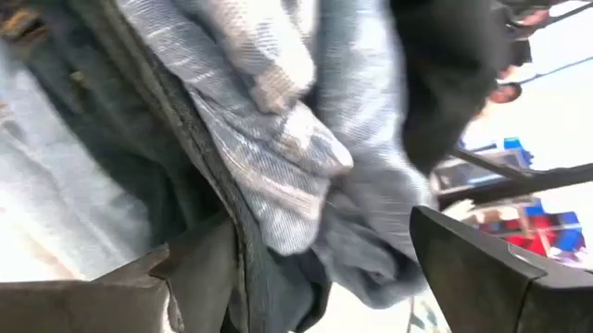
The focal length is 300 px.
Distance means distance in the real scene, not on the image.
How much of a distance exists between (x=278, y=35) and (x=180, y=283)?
0.226 ft

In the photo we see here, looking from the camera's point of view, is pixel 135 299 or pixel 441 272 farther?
pixel 441 272

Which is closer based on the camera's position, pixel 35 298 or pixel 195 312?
pixel 35 298

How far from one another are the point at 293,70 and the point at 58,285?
0.074 metres

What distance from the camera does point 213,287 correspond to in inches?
3.18

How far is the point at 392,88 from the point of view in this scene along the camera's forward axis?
0.375 ft

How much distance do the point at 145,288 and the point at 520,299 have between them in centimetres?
7.3

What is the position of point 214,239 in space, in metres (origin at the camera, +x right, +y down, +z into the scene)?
(-0.023, 0.019, 0.081)

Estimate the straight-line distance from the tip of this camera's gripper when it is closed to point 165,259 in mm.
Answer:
59

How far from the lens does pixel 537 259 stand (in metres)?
0.066

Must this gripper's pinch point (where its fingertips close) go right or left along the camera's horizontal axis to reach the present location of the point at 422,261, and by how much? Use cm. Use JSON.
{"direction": "right", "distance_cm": 3.0}

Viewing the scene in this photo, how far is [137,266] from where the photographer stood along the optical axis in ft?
0.208

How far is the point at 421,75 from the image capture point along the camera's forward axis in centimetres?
12.7

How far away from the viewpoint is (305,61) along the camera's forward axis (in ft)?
0.299

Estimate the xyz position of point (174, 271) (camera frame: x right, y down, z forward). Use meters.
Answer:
(-0.026, 0.021, 0.062)

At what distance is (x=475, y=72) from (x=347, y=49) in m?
0.063

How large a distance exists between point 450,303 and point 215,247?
67 mm

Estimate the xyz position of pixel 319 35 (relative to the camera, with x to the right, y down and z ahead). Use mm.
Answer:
(7, -46, 102)

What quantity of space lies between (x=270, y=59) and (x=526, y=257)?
0.267 feet

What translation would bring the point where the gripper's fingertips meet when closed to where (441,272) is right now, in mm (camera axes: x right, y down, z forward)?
(31, 11, -23)

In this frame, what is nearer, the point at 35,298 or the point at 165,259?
the point at 35,298

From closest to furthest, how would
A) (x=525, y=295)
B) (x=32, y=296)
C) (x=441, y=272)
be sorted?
(x=32, y=296), (x=525, y=295), (x=441, y=272)

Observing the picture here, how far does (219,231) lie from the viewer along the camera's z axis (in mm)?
84

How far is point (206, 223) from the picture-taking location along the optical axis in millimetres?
89

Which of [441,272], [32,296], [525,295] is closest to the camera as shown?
[32,296]

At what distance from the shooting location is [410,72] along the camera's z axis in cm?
12.6
